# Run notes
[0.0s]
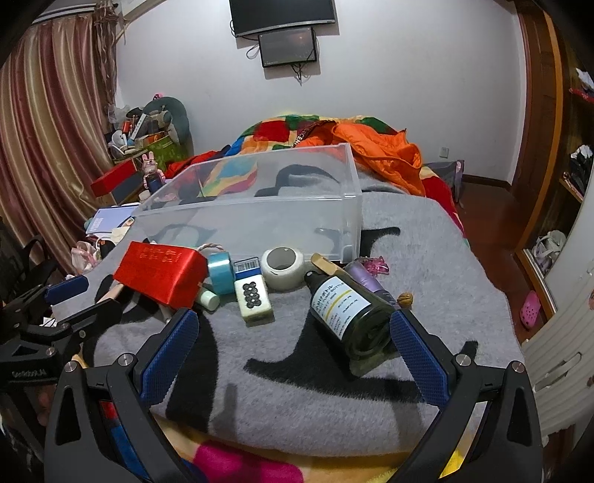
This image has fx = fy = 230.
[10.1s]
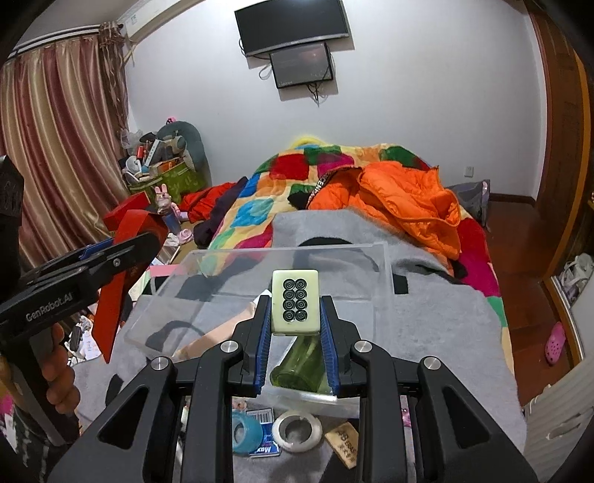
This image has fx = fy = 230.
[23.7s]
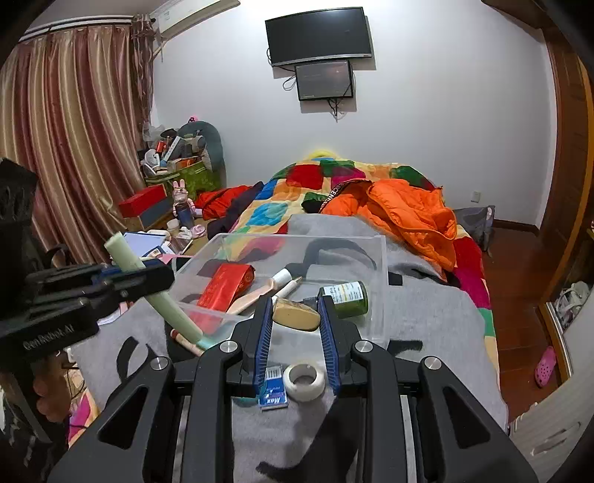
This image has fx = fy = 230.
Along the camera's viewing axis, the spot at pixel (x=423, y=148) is 55.4 inches out.
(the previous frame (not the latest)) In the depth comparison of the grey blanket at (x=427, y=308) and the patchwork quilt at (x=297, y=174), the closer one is the grey blanket.
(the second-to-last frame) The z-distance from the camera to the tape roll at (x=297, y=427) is 6.1 inches.
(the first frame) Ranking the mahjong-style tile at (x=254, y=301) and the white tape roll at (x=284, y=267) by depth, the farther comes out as the white tape roll.
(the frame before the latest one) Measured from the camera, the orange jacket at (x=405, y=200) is 16.7 inches away.
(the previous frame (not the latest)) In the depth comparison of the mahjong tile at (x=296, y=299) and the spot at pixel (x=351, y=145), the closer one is the mahjong tile at (x=296, y=299).
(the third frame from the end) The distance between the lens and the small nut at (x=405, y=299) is 6.7 inches.
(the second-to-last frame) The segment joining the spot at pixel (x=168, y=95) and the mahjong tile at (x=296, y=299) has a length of 86.5 inches.
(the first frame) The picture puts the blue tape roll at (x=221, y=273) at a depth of 7.5 inches.
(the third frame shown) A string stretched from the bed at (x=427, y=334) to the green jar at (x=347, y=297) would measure 4.3 inches.
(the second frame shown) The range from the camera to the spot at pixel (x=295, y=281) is 4.7 inches.
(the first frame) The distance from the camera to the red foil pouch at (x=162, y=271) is 7.3 inches.
